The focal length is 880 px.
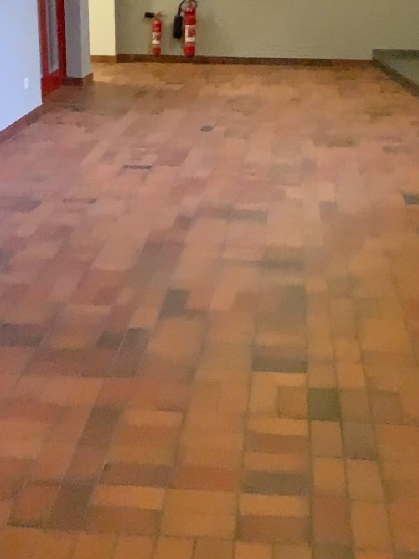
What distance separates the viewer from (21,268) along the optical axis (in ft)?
13.5

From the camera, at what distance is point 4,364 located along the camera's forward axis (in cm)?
324

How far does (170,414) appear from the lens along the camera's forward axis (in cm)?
294

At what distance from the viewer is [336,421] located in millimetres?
2898

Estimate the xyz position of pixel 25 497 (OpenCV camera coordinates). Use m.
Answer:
(-0.51, 0.59, 2.51)

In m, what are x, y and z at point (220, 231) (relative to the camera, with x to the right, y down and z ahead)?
(0.06, -0.25, 4.62)

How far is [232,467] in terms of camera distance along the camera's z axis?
2666 mm

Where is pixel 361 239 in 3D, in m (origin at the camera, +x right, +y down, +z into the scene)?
(0.78, -0.21, 4.51)

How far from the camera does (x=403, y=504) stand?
250 cm

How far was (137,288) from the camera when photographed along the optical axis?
12.8 ft

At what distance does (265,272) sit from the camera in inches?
161

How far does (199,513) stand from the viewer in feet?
8.08
